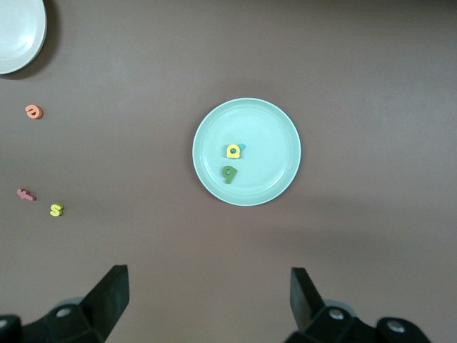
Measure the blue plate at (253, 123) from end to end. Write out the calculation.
Physical span ≈ 20.0 cm
Edge pixels: (247, 98), (247, 205)
Apparent span = 205 − 98 = 107 px
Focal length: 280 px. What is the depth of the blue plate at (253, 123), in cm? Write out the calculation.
Depth = focal length × physical span / apparent span = 280 × 20.0 / 107 = 52.3 cm
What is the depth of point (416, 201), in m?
0.54
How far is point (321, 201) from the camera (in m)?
0.55
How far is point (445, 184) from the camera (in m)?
0.54
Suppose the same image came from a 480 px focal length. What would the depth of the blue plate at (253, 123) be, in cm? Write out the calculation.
Depth = focal length × physical span / apparent span = 480 × 20.0 / 107 = 89.7 cm
